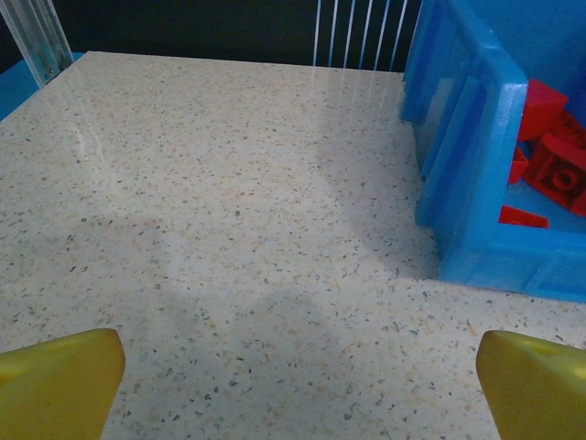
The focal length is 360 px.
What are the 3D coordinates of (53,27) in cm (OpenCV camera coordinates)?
(-27.9, -22.4, 41.0)

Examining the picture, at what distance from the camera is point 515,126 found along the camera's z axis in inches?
5.61

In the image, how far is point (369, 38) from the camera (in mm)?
407

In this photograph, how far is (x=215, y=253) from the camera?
0.214 metres

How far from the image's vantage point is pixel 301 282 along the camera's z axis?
0.203 metres

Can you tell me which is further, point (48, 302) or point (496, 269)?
point (48, 302)

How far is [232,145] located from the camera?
294 mm

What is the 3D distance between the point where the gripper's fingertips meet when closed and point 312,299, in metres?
0.103

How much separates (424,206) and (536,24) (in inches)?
7.54

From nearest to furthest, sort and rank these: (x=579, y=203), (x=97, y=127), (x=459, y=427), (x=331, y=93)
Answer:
(x=459, y=427), (x=579, y=203), (x=97, y=127), (x=331, y=93)

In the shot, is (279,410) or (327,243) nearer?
(279,410)

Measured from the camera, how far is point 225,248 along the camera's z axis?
0.218 meters

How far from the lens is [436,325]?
7.36 inches

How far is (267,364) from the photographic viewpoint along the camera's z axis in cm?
16.9

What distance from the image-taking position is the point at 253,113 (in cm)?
33.0

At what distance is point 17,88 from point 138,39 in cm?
14.3

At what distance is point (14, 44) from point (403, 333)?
0.493 m

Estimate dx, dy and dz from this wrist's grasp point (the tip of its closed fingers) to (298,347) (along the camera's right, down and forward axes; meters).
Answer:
(0.001, 0.029, 0.083)

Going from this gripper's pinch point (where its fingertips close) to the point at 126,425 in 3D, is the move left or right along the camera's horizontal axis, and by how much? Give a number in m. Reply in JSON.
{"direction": "left", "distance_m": 0.071}

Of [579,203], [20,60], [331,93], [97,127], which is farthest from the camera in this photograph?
[20,60]

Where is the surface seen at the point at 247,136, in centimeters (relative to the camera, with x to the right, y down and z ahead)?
(-3.9, -7.1, 30.3)

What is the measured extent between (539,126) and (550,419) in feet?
0.830

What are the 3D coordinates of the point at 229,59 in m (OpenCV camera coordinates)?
(-0.078, -0.197, 0.435)

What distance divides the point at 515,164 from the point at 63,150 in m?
0.339

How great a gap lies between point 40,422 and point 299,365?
11.9 centimetres

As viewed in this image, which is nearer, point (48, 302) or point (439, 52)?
point (48, 302)

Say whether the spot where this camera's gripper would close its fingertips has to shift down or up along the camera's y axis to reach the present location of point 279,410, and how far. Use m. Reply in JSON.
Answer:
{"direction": "down", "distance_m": 0.049}
